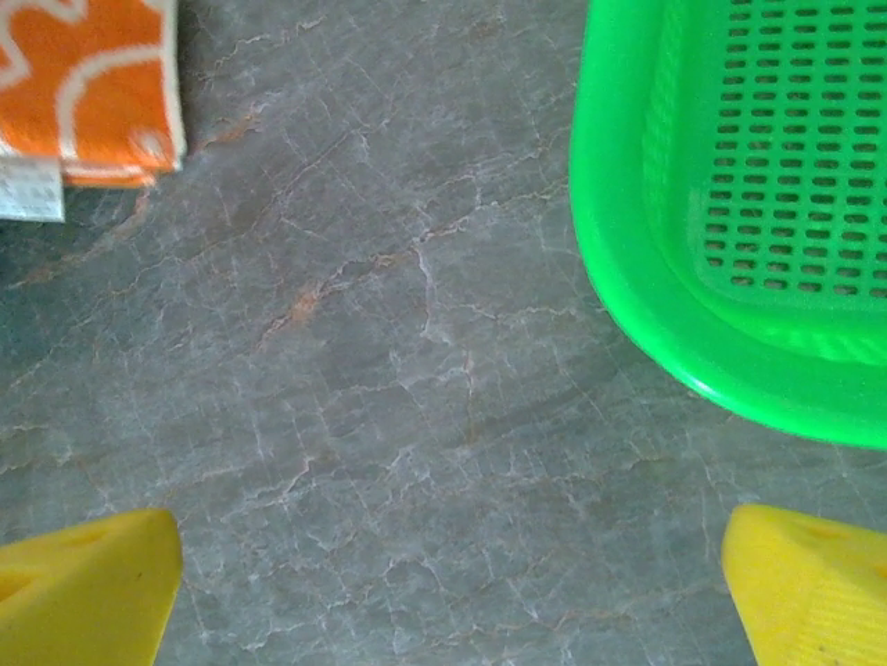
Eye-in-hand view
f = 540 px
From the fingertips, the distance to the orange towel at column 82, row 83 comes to 11.1 in.
